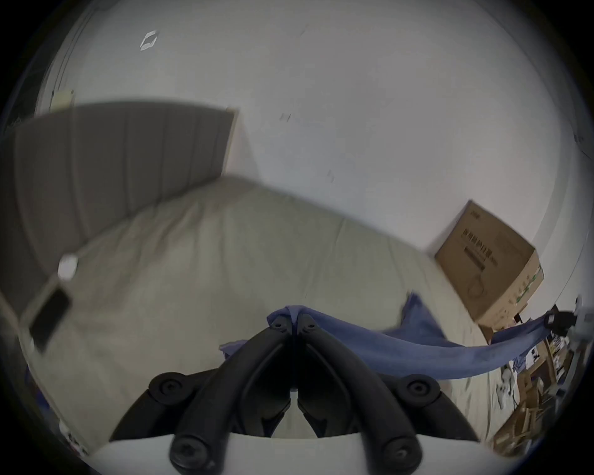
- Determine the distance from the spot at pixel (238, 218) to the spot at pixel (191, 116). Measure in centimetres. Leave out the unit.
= 43
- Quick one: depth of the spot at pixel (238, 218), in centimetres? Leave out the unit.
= 57
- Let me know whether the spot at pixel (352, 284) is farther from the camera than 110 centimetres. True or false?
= False
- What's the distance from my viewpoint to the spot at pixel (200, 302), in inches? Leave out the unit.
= 11
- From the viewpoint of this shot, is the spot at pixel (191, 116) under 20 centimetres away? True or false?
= False
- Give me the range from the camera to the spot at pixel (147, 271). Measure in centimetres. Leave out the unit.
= 28
